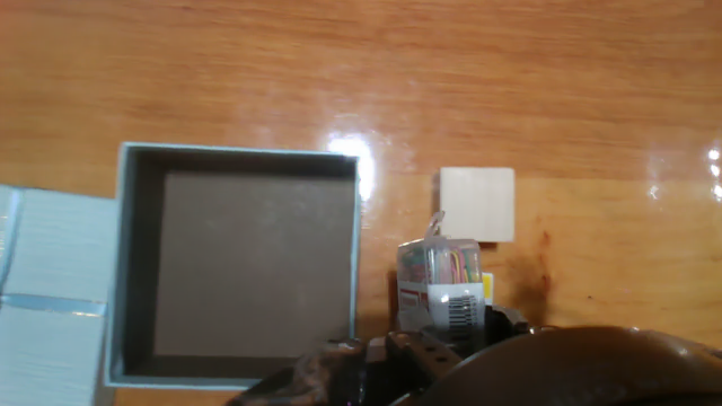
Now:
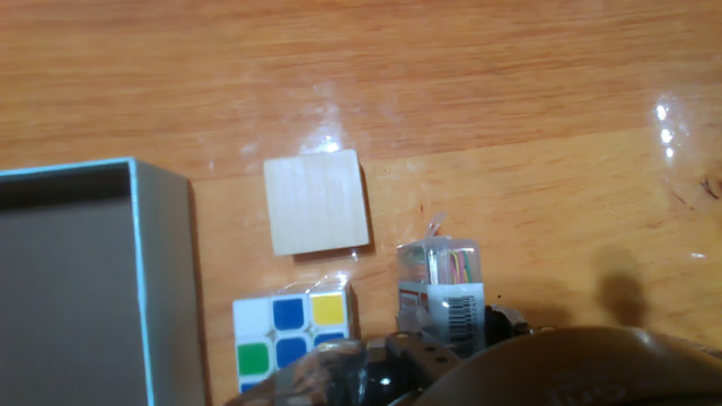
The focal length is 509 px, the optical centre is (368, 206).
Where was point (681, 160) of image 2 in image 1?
out of view
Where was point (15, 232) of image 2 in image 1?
[221, 191]
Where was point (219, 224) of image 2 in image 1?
[380, 209]
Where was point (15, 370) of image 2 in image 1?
[208, 299]
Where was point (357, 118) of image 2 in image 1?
[498, 141]
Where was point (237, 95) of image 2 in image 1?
[407, 109]
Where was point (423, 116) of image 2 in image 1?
[551, 147]
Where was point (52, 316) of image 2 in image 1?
[243, 261]
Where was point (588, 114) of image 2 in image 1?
[679, 165]
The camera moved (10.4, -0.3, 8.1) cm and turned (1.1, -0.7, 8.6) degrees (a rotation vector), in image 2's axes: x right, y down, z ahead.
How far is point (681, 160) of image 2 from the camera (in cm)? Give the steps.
In image 1: out of view, so can't triangulate
Depth by eye ≈ 31.2 cm
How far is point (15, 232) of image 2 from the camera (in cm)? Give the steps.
In image 1: (221, 191)
Lens distortion: small
With the camera's turn undone = (221, 191) rotated by (-1.1, 0.7, -8.6) degrees = (228, 222)
Parallax in x = 228 - 15 = 213 px
Pixels from centre = 228 - 368 = -140 px
Depth = (focal length * move right - pixels from centre * move ahead) / parallax = (509 * 10.4 - (-140) * 8.1) / 213 = (5293.6 - (-1134)) / 213 = 6427.6 / 213 = 30.2 cm
